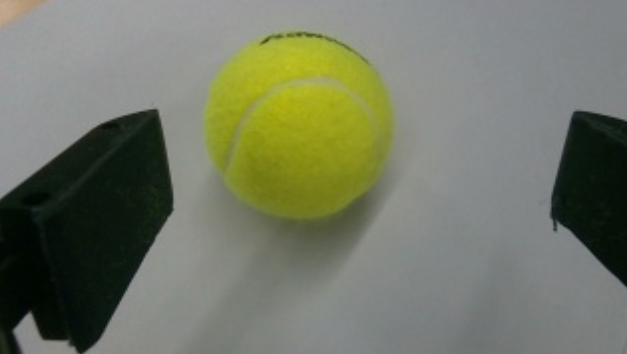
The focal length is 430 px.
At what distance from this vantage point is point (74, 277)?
0.068m

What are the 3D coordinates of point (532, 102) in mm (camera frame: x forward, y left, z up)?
(216, -113, 39)

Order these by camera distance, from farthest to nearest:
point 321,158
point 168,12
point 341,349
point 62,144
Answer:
point 168,12
point 62,144
point 341,349
point 321,158

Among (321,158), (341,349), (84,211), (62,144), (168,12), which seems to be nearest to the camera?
(84,211)

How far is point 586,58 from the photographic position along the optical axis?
0.766 ft

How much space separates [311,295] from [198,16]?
0.149 m

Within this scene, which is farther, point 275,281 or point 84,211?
point 275,281

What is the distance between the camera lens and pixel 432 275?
17.1 centimetres

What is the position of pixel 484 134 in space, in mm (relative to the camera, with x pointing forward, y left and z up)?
(204, -83, 21)

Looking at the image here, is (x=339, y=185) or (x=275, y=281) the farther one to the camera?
(x=275, y=281)

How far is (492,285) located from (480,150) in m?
0.064

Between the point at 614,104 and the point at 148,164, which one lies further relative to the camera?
the point at 614,104

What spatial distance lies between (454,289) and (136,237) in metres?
0.129

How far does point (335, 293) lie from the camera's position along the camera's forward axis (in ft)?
0.541

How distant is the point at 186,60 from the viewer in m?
0.207

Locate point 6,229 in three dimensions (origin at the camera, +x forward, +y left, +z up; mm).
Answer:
(64, 44, -8)

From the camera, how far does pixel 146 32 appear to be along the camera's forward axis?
8.35 inches

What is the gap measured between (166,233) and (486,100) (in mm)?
163

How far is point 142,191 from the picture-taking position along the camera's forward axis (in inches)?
3.38

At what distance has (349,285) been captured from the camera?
0.547ft

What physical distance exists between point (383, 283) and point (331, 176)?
2.31 inches

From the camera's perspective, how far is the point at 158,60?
0.205m

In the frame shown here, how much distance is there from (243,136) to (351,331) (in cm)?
8.2
